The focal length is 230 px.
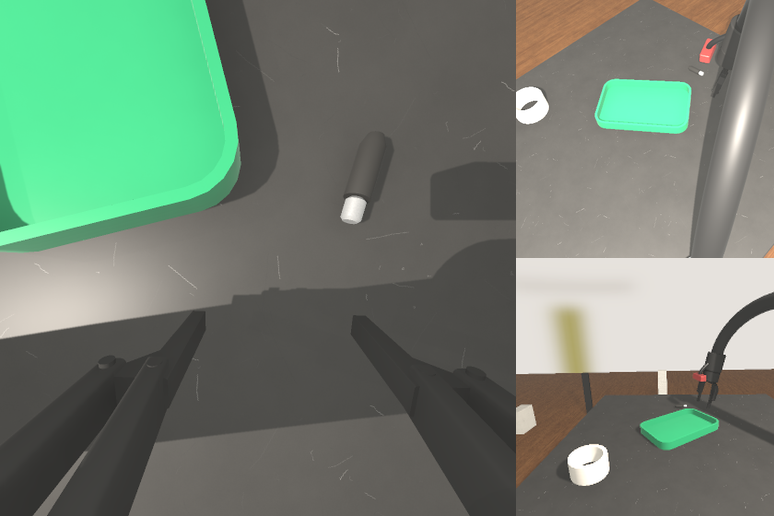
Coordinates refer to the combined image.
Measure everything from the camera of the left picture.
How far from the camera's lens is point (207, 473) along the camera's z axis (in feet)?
0.437

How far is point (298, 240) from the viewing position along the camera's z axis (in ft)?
0.450

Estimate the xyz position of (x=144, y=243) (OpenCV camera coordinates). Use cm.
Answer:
(-6.8, -0.9, 13.5)

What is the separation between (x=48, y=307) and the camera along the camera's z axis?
133 millimetres

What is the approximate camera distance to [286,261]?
137mm

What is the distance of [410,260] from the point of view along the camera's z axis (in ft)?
0.454

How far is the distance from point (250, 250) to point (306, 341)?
0.064 metres

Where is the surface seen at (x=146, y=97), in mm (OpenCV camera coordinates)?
(-66, -95, 134)

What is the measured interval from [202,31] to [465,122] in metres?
0.161

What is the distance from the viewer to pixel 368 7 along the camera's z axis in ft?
0.463

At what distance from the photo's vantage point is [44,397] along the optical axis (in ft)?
0.433

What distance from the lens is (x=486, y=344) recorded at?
0.138 meters

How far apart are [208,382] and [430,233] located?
162mm

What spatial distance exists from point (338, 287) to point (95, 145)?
6.56 inches
